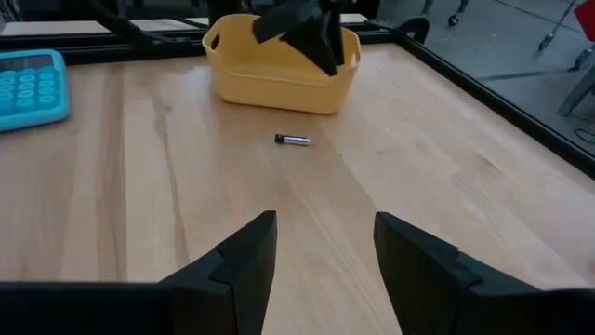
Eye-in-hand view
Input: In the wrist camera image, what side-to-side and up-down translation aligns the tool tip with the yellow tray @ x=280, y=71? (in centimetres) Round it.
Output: left: 4 cm, then up: 3 cm
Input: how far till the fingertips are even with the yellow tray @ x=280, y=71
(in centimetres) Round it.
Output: 41 cm
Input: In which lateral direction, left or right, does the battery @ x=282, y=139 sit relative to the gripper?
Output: left
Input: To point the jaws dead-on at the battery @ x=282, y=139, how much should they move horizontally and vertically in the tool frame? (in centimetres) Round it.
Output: left: 3 cm, then down: 4 cm
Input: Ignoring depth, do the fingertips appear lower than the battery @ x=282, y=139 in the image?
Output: yes
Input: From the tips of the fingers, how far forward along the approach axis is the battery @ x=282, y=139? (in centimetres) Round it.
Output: 26 cm
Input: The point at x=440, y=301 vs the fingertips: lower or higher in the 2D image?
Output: lower
